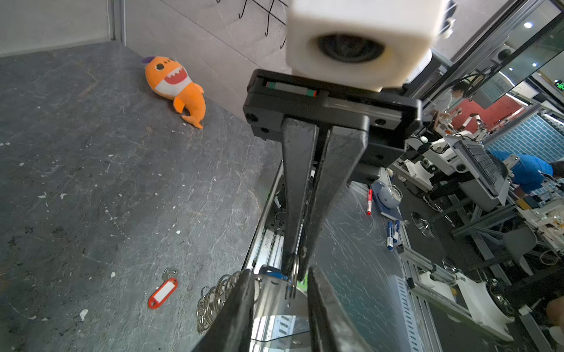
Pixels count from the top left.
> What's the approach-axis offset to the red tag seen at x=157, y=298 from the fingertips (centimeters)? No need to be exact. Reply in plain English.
Approx. 14 cm.
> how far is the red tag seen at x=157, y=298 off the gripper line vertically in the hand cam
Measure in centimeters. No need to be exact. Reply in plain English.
24 cm down relative to the gripper axis.
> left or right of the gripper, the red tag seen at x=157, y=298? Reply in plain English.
Going by the photo, left.
